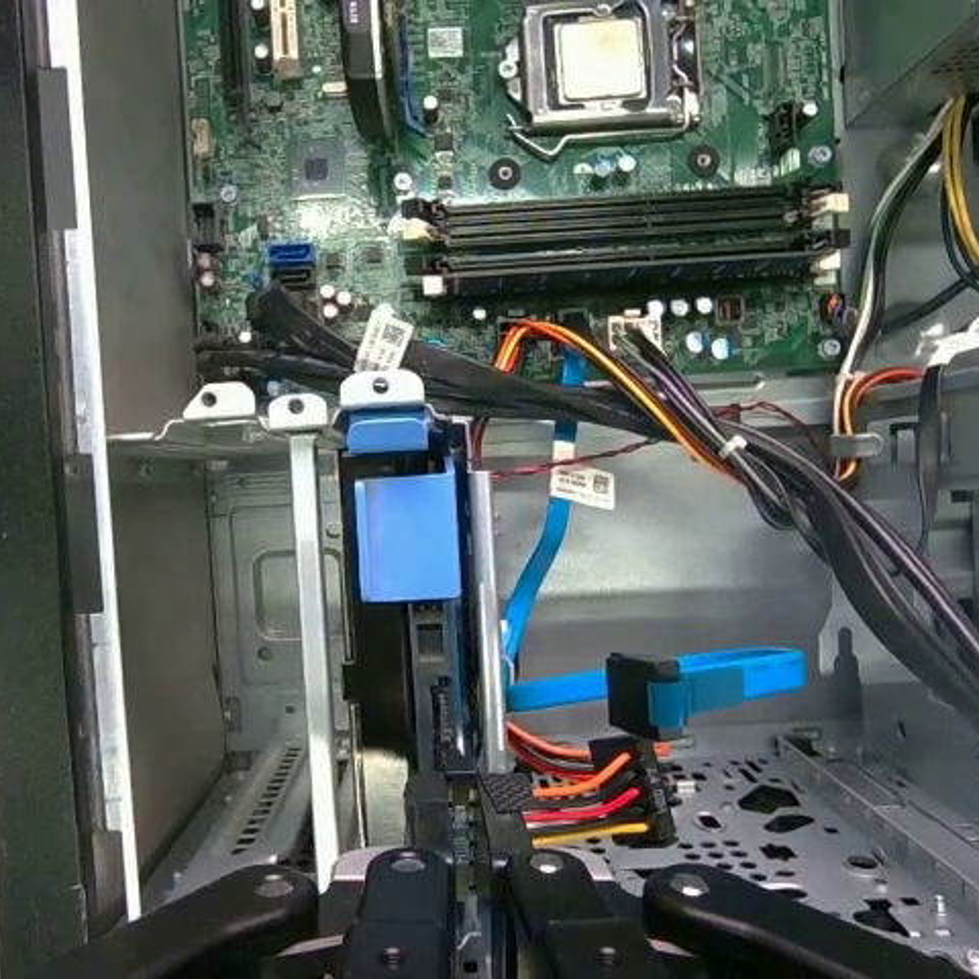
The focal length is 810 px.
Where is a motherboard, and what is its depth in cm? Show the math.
Location: (608, 168)
Edges: (192, 186), (837, 186)
Span in the image = 837 - 192 = 645 px
Actual span ≈ 24.4 cm
Depth = focal length · actual span / span in the image = 810 · 24.4 / 645 = 30.6 cm
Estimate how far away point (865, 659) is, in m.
0.27
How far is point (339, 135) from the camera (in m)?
0.31
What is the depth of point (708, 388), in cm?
31.4
